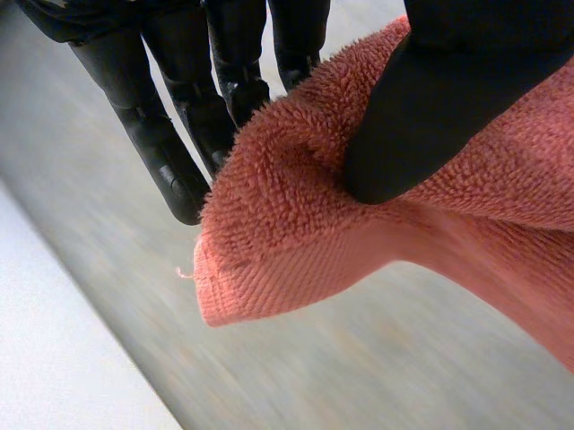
Estimate how far from the lens point x=218, y=393 is. Answer: 21.2 in
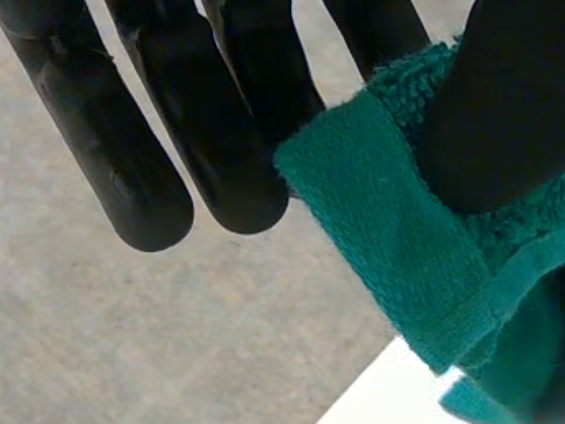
Estimate how far from the lens point x=300, y=356 is. Answer: 23.9 in
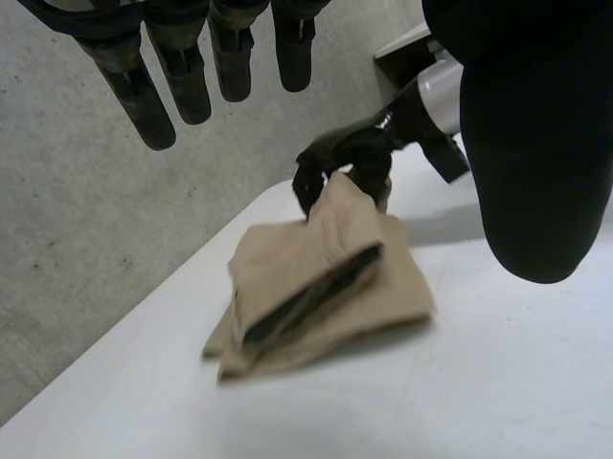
Estimate how far from the lens point x=56, y=437 is. Answer: 16.6 in
